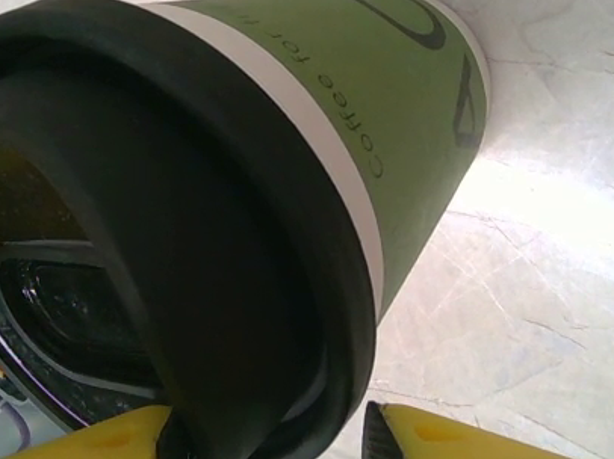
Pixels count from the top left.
the black plastic lid at (168, 224) from gripper fingertips	41mm
